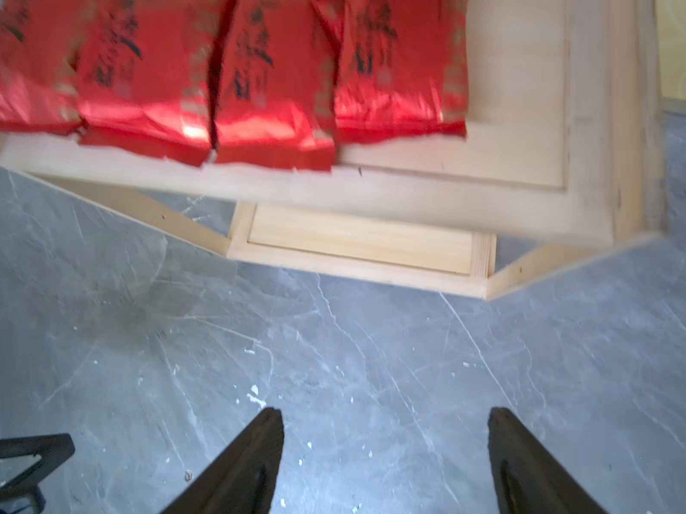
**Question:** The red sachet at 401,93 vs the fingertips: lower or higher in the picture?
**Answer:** In the picture, the red sachet at 401,93 appears higher than the fingertips.

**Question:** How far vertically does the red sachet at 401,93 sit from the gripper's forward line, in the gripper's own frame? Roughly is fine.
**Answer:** Estimate: 4 in up.

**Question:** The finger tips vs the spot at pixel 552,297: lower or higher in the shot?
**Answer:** The finger tips are lower in the shot.

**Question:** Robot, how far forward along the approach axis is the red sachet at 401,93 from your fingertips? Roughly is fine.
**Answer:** I'd say 3 in.

